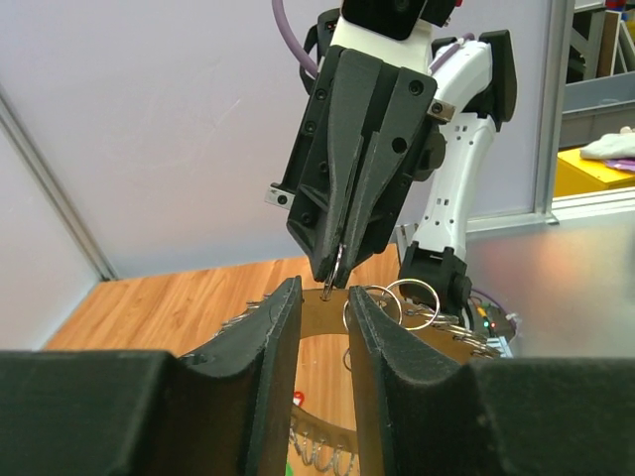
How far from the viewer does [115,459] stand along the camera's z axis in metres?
0.029

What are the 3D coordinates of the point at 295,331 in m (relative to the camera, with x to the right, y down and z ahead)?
(-0.009, 0.029, 0.123)

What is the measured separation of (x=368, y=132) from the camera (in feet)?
0.631

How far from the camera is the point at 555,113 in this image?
684mm

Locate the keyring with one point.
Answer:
(397,301)

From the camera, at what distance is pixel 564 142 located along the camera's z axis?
1789mm

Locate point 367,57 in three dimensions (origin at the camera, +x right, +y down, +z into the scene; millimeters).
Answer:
(22, -93, 194)

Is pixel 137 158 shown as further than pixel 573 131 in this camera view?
No

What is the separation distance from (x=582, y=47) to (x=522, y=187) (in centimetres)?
261.9

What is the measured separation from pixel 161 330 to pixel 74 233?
0.375m

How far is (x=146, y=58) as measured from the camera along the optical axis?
70.1cm

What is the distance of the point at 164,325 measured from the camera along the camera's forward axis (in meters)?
0.735

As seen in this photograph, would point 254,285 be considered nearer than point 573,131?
Yes

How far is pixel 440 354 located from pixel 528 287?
0.631 m

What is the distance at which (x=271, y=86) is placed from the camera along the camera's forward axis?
71.5 centimetres

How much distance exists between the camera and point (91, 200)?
869 millimetres

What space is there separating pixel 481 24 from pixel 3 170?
0.926 meters

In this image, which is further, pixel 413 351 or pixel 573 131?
pixel 573 131
